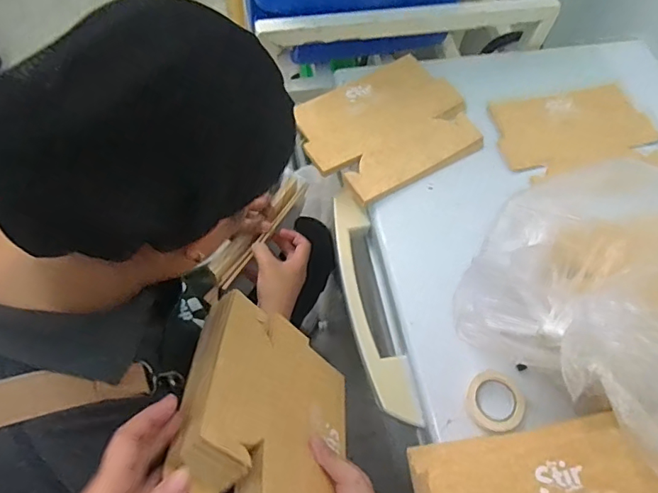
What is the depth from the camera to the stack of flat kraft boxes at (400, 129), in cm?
69.3
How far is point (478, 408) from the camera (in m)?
0.522
